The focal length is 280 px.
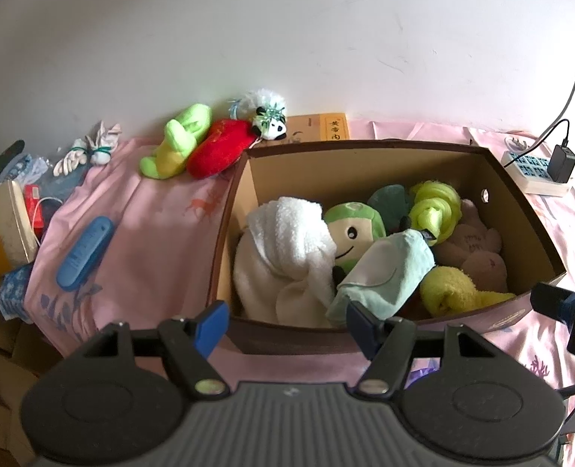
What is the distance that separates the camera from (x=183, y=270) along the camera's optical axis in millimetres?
365

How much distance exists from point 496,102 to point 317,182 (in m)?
0.52

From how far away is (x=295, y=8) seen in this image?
38.7 centimetres

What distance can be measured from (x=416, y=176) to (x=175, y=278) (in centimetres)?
34.7

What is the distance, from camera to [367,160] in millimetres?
318

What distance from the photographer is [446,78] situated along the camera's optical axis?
44.7cm

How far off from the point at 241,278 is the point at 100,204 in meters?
0.42

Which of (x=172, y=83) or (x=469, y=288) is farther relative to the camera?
(x=172, y=83)

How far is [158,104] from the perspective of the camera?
0.55 metres

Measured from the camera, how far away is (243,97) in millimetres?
491

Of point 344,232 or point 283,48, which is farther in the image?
point 283,48

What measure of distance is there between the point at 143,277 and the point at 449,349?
386 millimetres

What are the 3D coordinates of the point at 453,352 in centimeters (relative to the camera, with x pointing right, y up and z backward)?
(4.9, -3.6, -6.7)

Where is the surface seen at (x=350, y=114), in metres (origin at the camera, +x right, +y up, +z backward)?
(0.134, 0.255, -0.547)

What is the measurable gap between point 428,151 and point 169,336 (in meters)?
0.33

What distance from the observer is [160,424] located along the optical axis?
4.4 cm

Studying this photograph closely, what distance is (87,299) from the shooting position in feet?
1.10

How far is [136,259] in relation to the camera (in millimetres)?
377

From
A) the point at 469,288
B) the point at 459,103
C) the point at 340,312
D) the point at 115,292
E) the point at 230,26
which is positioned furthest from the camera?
the point at 459,103

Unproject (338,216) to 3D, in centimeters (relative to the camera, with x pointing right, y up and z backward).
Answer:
(5.1, 1.7, -28.0)

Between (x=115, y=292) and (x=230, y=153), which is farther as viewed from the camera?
(x=230, y=153)

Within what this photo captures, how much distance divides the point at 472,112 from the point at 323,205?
46.0 cm

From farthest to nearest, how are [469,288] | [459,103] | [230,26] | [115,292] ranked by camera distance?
[459,103] > [230,26] > [115,292] > [469,288]
